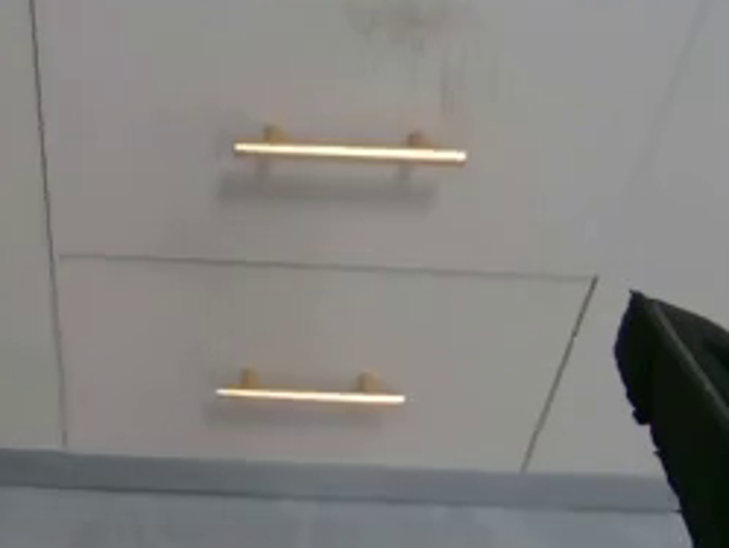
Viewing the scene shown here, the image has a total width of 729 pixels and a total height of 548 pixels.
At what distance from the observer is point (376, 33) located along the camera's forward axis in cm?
61.5

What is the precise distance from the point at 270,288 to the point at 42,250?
0.568ft

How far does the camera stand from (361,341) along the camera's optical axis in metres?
0.782

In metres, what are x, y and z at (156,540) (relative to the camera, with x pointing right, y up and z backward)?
(-0.182, -0.234, -0.813)

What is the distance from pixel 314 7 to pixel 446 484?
1.611 feet

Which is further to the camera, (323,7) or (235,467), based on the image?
(235,467)

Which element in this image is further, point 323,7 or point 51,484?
point 51,484

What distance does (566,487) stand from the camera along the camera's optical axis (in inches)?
36.83

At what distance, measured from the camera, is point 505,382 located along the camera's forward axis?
2.725ft

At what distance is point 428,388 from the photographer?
2.719ft

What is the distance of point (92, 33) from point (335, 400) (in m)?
0.373

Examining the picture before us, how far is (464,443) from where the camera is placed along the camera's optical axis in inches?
35.20

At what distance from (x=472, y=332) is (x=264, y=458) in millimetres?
237

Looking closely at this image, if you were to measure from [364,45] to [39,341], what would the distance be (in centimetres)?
33.8

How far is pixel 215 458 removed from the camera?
34.51 inches

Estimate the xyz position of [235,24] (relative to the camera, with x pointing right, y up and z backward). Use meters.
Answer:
(-0.080, 0.151, -0.589)

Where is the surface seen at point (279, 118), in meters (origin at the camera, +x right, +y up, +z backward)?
(-0.058, 0.103, -0.647)

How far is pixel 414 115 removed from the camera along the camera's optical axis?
66.4cm

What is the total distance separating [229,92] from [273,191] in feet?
0.277

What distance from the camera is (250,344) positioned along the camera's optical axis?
772 millimetres
